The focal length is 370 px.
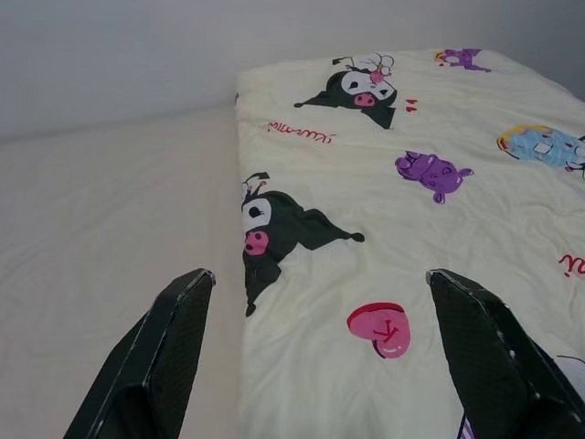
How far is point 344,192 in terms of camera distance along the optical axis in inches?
23.69

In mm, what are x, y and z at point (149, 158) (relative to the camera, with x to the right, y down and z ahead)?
(-319, -135, 819)

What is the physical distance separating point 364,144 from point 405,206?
0.174 metres

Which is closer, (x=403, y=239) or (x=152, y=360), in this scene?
(x=152, y=360)

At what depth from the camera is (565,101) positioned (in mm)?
694

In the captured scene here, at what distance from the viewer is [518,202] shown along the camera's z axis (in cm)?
55.4

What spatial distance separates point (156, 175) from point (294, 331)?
0.501m

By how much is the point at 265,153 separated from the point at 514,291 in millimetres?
456

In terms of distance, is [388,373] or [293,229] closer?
[388,373]

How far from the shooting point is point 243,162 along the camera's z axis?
0.710m

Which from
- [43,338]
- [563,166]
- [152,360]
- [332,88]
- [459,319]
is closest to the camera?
[152,360]

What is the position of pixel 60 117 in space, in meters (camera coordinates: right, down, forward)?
(-0.576, -0.253, 0.915)

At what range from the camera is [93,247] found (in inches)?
25.62

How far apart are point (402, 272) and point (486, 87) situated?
0.511 metres

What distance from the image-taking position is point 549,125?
665 mm

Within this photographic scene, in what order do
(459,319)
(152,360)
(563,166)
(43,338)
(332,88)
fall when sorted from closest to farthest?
1. (152,360)
2. (459,319)
3. (43,338)
4. (563,166)
5. (332,88)

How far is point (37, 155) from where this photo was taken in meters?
0.872

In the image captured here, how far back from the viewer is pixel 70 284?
59.2 centimetres

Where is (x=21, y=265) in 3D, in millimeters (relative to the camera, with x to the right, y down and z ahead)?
(-467, 77, 636)

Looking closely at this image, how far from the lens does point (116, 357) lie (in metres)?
0.073

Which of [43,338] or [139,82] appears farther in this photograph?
[139,82]

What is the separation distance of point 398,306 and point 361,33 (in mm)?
709

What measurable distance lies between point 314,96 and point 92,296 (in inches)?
23.04
